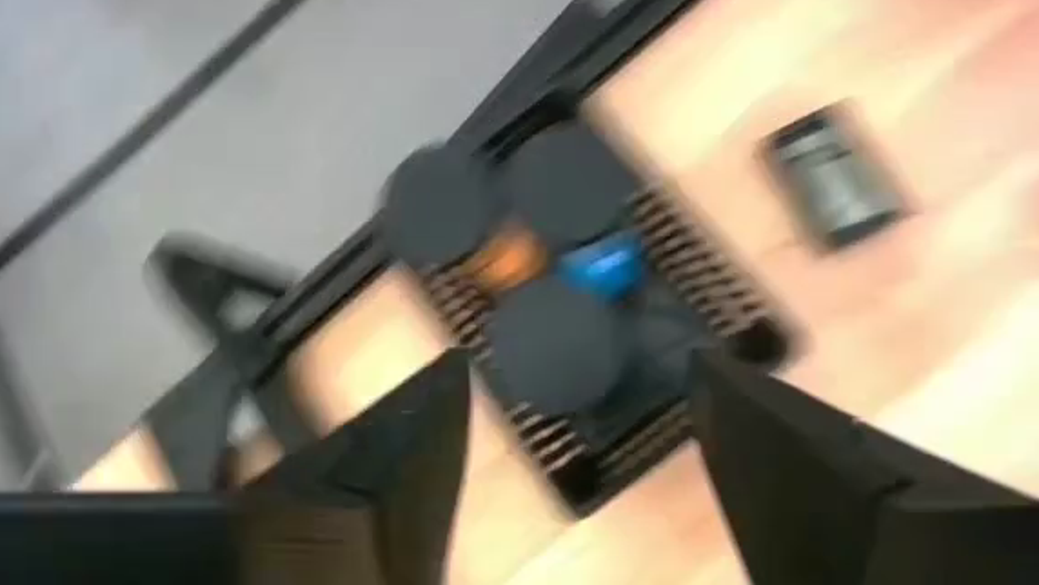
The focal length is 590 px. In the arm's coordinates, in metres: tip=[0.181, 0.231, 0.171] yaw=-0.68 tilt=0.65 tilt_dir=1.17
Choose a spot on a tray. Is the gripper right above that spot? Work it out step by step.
Tray: at (700, 322)
Where the gripper would land: (617, 399)
Gap right in the image ≈ 0.033 m
Gap up in the image ≈ 0.029 m
Image right, in the arm's axes = (cos(yaw), sin(yaw)) = (cos(-0.68), sin(-0.68)) = (0.778, -0.629)
Image up, in the arm's axes = (-sin(yaw), cos(yaw)) = (0.629, 0.778)
Move = gap right × image right + gap up × image up = 0.033 × (0.778, -0.629) + 0.029 × (0.629, 0.778) = (0.044, 0.002) m
New position = tip + move = (0.181, 0.231) + (0.044, 0.002) = (0.225, 0.233) m
Length of the move = √(0.044² + 0.002²) = 0.044 m
Lined up (within 0.02 m)? 0.044 ≥ 0.02, so no
